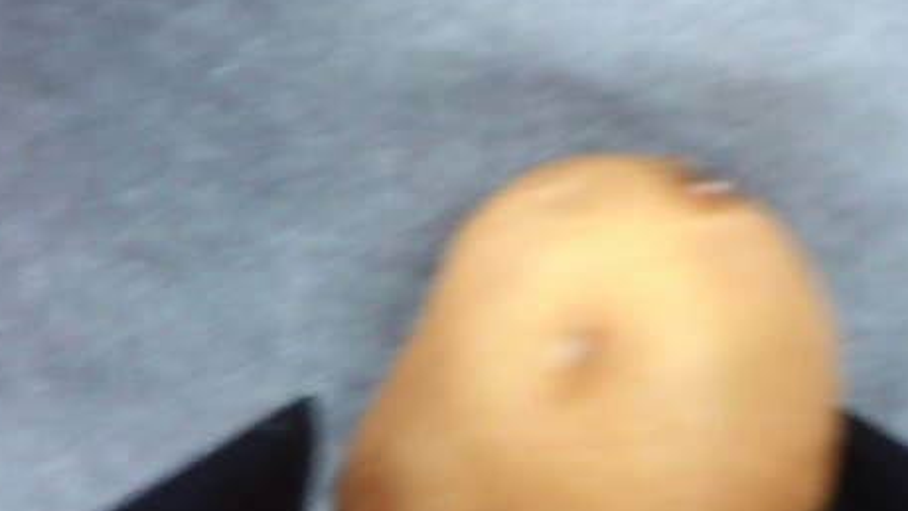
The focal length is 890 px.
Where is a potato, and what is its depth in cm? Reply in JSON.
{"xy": [589, 460], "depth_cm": 8.9}
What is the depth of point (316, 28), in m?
0.141
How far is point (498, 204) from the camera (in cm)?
10.3
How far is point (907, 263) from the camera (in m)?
0.143
